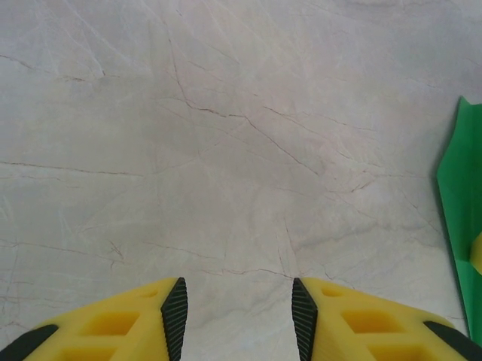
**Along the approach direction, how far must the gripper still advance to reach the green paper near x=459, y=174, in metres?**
Roughly 0.142 metres

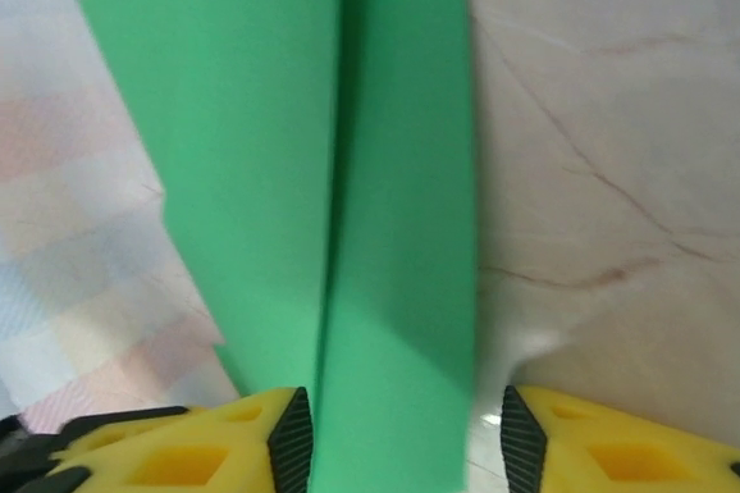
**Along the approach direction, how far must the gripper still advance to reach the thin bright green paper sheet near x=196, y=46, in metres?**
Roughly 0.039 metres

